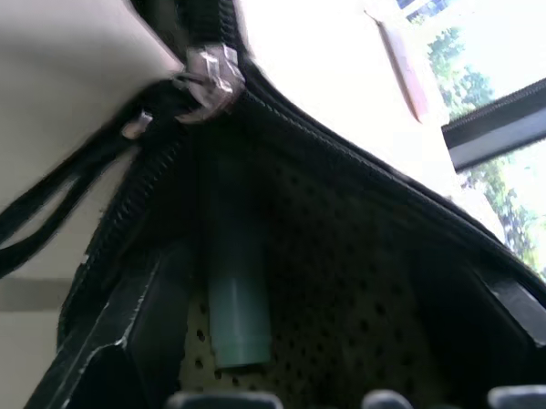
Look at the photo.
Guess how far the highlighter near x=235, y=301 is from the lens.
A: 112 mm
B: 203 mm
A
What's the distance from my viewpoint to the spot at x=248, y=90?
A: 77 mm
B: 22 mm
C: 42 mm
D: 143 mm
A
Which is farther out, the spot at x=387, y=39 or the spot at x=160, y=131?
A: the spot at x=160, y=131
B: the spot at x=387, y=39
B
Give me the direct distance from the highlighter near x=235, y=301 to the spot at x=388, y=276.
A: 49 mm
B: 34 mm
A
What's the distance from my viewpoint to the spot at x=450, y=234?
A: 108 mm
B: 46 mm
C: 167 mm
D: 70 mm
D
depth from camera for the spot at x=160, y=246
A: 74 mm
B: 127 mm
A
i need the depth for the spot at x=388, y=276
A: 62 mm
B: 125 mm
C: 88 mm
C
